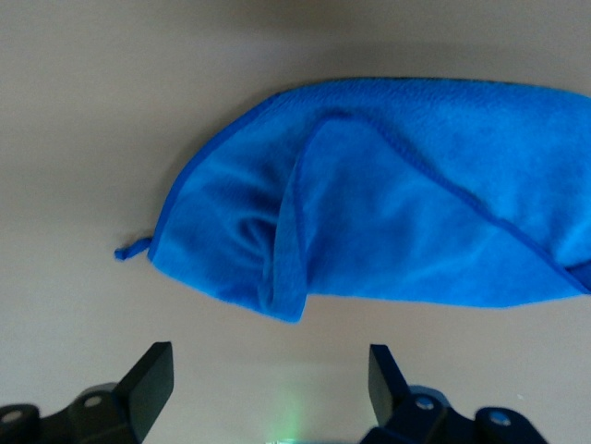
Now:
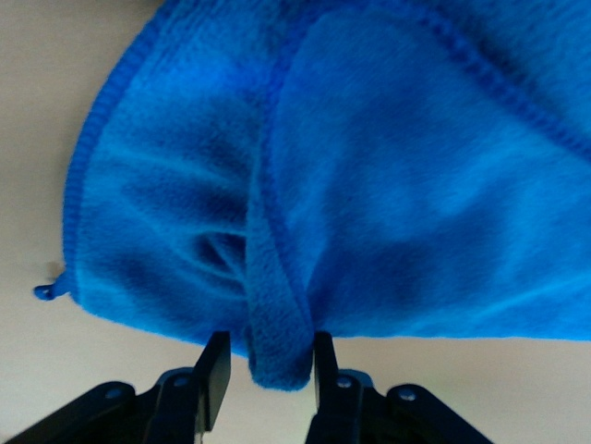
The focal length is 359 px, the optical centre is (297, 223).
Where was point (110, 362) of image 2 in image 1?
[141, 319]
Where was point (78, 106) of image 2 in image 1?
[197, 140]
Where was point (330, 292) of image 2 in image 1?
[316, 258]
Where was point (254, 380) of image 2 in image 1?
[266, 311]
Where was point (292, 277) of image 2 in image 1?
[298, 243]
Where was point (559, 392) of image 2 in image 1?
[461, 359]
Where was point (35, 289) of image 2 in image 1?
[115, 251]
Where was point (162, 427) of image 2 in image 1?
on the gripper
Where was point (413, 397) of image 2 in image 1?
on the gripper
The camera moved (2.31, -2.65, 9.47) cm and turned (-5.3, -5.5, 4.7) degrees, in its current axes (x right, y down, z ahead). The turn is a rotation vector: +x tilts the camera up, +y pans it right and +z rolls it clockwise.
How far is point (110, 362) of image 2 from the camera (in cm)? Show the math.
Same point in image 1: (141, 319)
Lens distortion: small
Without the rotation = (141, 319) rotated by (5.3, 5.5, -4.7) degrees = (190, 292)
Parallax in x = 190 - 110 = 80 px
Pixels from centre = 190 - 297 = -107 px
Depth = (focal length * move right - pixels from centre * move ahead) / parallax = (359 * 2.31 - (-107) * 9.47) / 80 = (829.29 - (-1013.29)) / 80 = 1842.58 / 80 = 23.0 cm
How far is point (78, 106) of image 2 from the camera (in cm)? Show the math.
Same point in image 1: (197, 140)
Lens distortion: small
Without the rotation = (197, 140) rotated by (5.3, 5.5, -4.7) degrees = (223, 114)
Parallax in x = 223 - 78 = 145 px
Pixels from centre = 223 - 297 = -74 px
Depth = (focal length * move right - pixels from centre * move ahead) / parallax = (359 * 2.31 - (-74) * 9.47) / 145 = (829.29 - (-700.78)) / 145 = 1530.07 / 145 = 10.6 cm
